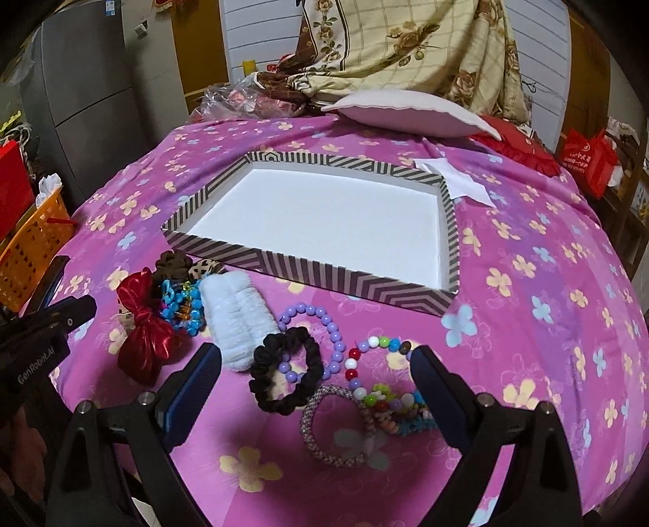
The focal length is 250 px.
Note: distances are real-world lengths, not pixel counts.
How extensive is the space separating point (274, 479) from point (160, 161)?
743mm

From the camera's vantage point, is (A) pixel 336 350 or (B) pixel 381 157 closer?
(A) pixel 336 350

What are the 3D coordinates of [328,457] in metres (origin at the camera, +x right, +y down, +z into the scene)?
(0.011, 0.123, 0.137)

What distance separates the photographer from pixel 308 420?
157mm

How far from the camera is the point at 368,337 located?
204 mm

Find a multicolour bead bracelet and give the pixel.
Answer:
(373, 372)

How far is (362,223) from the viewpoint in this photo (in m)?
0.30

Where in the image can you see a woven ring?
(336, 429)

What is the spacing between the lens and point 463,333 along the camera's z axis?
187 mm

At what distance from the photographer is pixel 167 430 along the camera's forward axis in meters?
0.06

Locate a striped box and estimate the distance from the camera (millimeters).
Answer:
(348,279), 210 millimeters

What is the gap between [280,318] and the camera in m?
0.21

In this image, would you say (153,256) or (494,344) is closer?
(494,344)

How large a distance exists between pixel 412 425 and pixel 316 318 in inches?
4.83

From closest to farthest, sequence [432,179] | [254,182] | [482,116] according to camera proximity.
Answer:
[432,179] → [254,182] → [482,116]

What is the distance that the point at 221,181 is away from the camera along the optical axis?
1.152ft

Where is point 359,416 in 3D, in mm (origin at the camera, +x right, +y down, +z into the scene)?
(34, 102, 160)

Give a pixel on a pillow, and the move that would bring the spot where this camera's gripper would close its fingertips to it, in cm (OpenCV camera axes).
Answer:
[410,109], offset (21.3, -40.8, 29.6)

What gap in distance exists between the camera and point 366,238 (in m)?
0.28

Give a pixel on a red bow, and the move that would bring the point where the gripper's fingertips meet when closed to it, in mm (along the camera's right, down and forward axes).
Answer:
(142,324), offset (-156, 6, 54)

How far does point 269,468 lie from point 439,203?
36.8cm

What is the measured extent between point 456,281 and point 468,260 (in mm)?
85

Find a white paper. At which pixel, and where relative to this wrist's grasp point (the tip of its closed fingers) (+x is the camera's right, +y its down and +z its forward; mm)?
(463, 182), offset (249, -195, 209)
